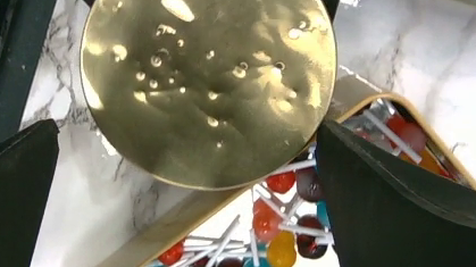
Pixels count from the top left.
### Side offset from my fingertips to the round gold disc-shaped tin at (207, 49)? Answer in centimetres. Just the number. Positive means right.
0.8

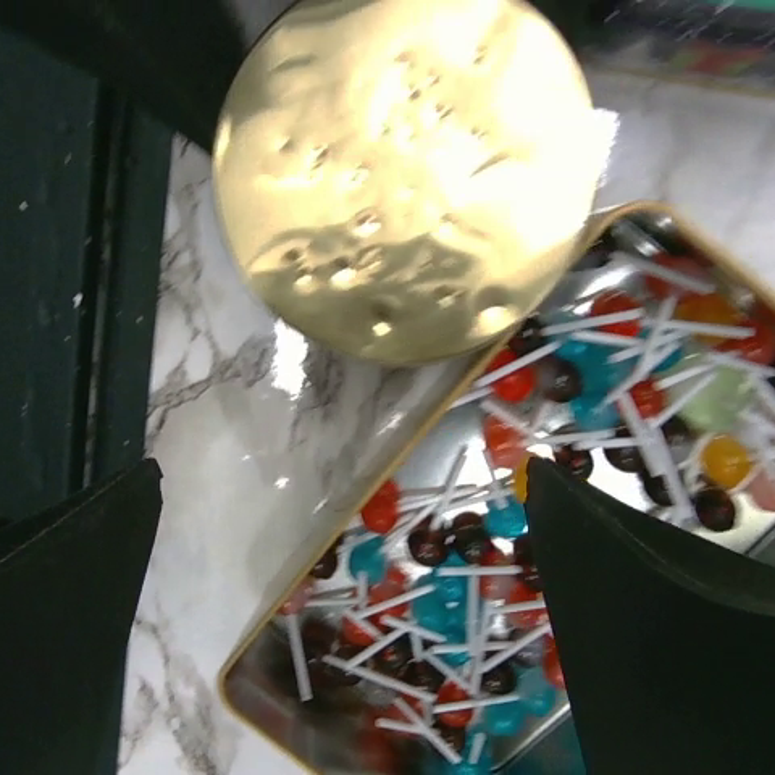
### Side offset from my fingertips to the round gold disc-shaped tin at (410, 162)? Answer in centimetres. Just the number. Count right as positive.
1.6

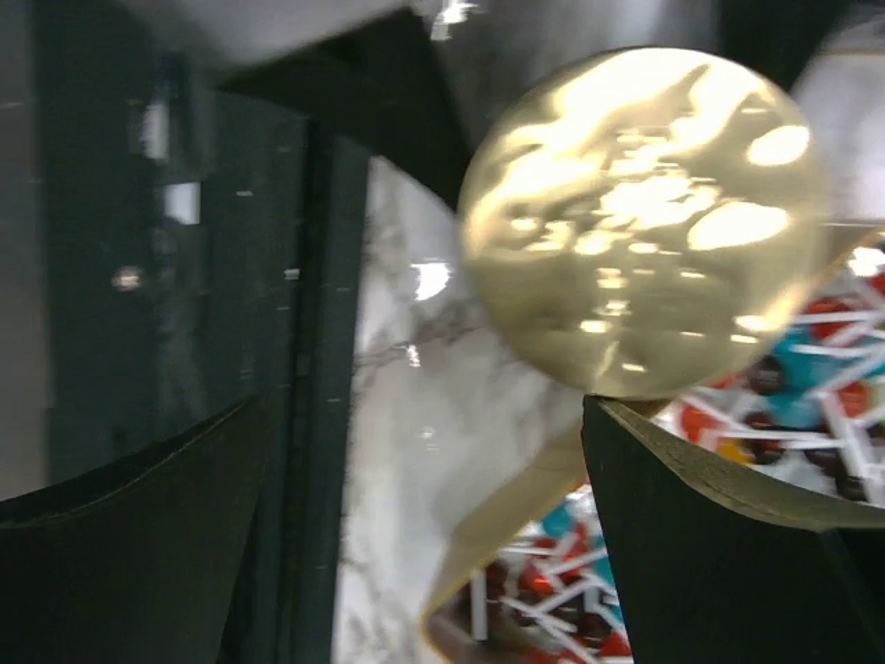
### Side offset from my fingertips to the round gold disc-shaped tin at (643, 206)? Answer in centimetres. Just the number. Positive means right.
5.2

